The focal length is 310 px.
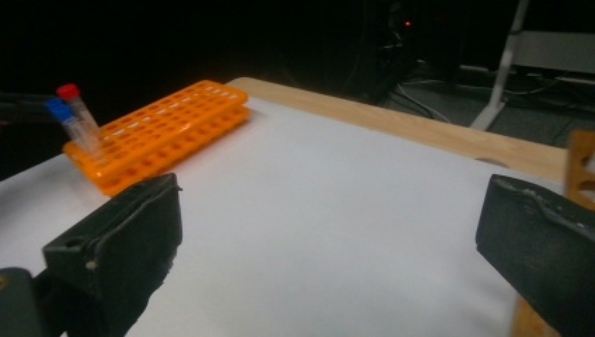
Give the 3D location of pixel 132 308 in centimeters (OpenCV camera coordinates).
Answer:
(-3.6, 3.0, 6.6)

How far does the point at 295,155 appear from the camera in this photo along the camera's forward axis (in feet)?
1.338

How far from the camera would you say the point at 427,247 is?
272mm

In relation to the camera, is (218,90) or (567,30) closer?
(218,90)

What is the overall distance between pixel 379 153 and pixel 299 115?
0.518 feet

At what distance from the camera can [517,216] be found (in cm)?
7.3

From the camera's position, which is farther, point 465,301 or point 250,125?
point 250,125

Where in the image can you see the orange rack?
(160, 122)

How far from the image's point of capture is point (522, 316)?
0.204 meters

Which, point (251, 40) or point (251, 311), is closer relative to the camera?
point (251, 311)

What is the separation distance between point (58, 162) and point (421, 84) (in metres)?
1.889

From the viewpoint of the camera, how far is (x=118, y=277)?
0.061 m

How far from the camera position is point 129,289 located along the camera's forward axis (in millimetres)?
65

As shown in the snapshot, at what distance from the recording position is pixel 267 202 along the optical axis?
344 mm

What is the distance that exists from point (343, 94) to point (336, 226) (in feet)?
4.771

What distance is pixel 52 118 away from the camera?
0.372 meters

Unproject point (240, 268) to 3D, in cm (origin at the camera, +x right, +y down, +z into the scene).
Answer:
(-5.1, 9.2, 28.0)

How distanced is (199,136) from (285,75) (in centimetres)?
131.6
